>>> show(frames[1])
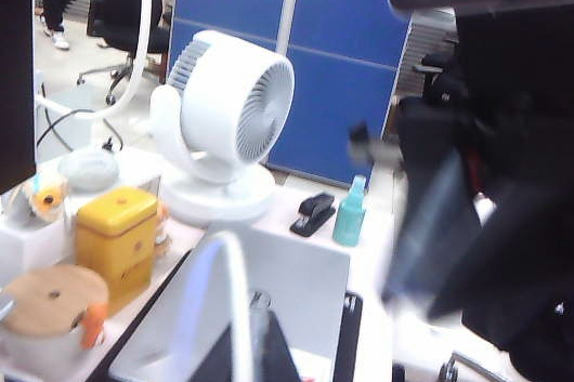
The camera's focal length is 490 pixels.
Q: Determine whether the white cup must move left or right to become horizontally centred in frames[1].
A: right
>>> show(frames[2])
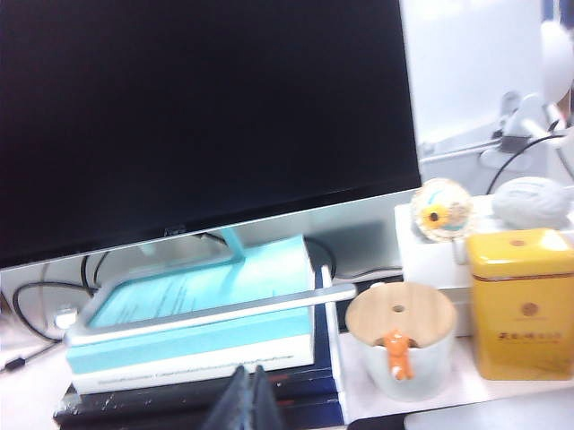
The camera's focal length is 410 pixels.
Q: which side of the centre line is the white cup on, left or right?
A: right
